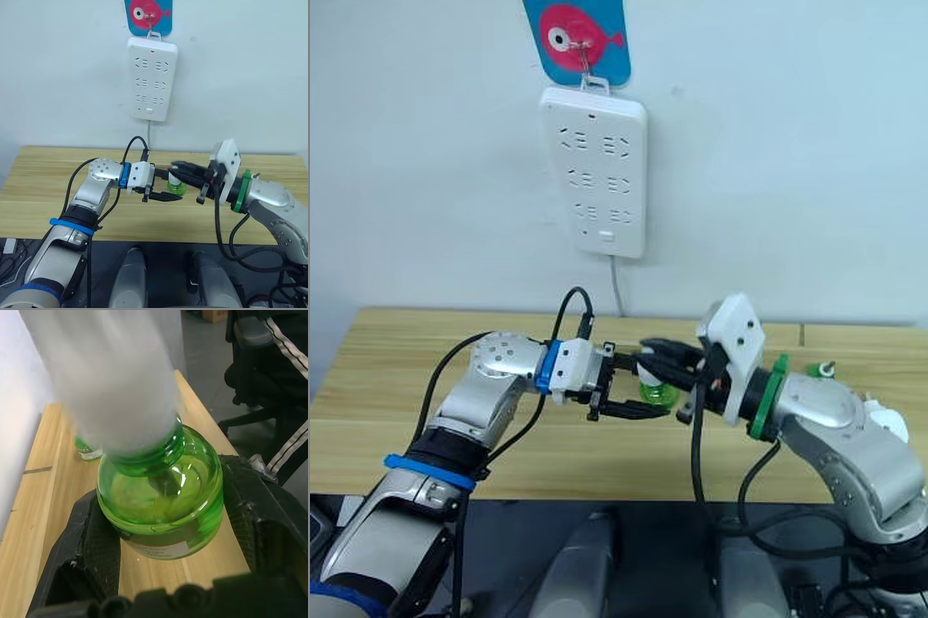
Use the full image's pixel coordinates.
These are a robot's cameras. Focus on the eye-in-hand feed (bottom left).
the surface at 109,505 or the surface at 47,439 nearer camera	The surface at 109,505
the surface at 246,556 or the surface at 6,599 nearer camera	The surface at 246,556
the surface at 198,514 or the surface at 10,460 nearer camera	The surface at 198,514
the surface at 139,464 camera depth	2.8 inches
